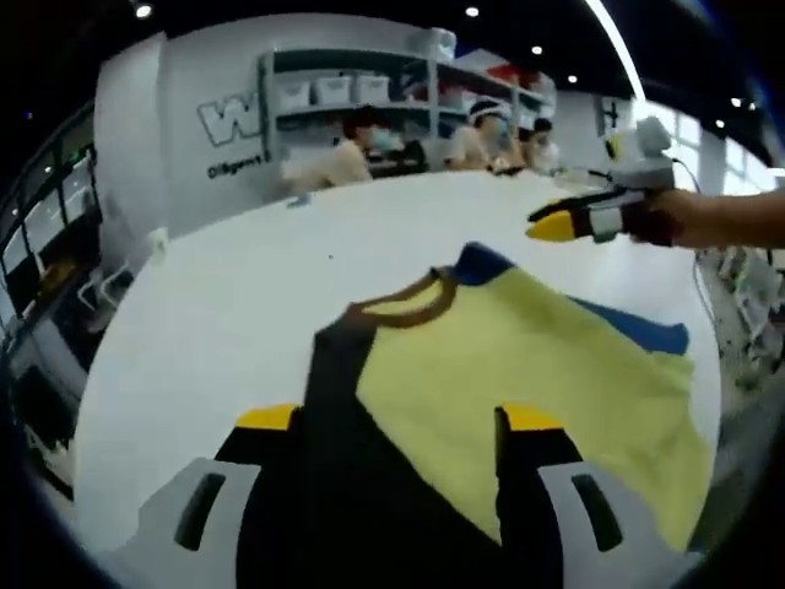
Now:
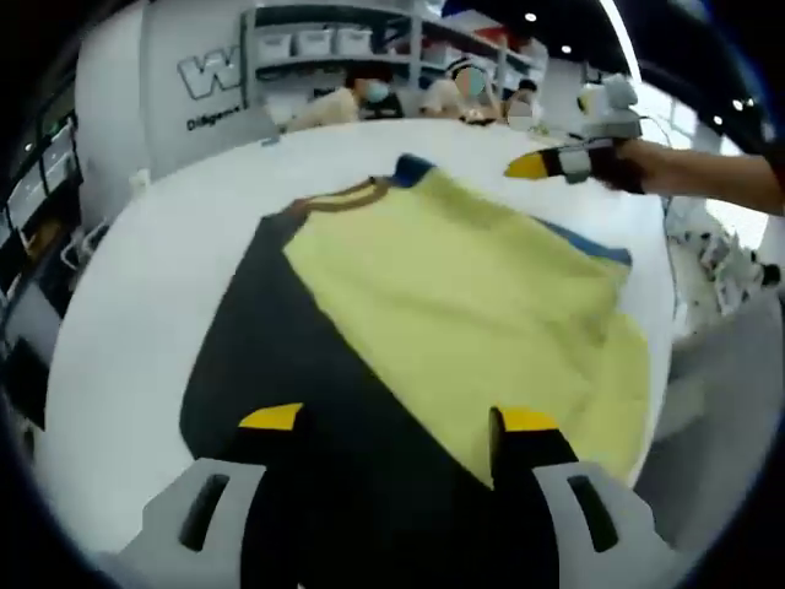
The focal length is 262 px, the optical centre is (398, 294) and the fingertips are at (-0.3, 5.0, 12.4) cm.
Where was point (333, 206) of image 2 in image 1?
[402, 320]
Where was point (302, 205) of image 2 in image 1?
[361, 313]
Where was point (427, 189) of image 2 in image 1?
[498, 289]
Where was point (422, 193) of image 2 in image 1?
[494, 294]
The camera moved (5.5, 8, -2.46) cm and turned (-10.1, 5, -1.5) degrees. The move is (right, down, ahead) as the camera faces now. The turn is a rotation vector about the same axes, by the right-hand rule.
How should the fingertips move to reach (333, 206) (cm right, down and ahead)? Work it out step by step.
Match in image 1: (402, 320)
Lens distortion: too large to triangulate
Depth by eye ≈ 28.8 cm
Right of the camera ≈ -7.7 cm
Down from the camera ≈ -10.2 cm
Offset = (right, down, depth) − fingertips = (-7.7, -10.2, 28.8) − (-0.3, 5.0, 12.4) = (-7.4, -15.2, 16.4) cm
Between the fingers? no
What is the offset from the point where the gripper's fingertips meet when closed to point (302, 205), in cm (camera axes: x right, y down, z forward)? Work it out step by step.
Match in image 1: (361, 313)
Lens distortion: too large to triangulate
Depth by eye ≈ 29.1 cm
Right of the camera ≈ -11.8 cm
Down from the camera ≈ -10.8 cm
Offset = (right, down, depth) − fingertips = (-11.8, -10.8, 29.1) − (-0.3, 5.0, 12.4) = (-11.5, -15.8, 16.7) cm
Between the fingers? no
